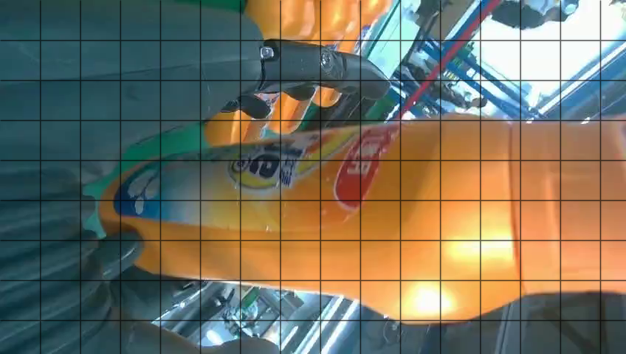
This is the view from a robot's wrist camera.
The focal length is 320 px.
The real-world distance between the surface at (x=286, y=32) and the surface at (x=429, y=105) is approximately 261.5 cm.
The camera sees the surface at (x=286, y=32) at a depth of 33.2 cm.
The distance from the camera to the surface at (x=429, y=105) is 270.3 cm.
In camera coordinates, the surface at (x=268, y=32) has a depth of 32.5 cm.
